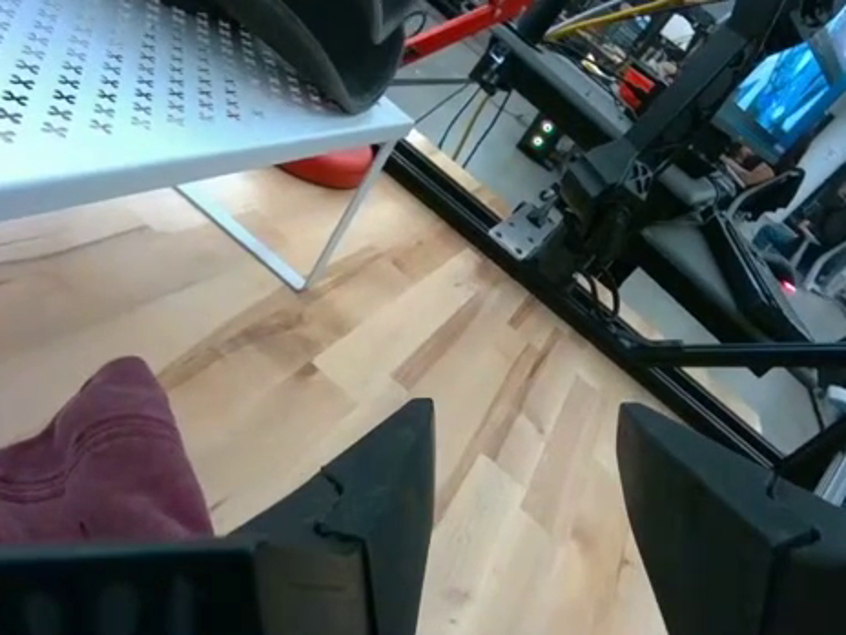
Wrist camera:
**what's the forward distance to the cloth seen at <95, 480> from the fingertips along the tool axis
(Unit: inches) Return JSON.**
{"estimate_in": 3}

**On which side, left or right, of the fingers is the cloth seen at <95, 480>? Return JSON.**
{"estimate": "left"}

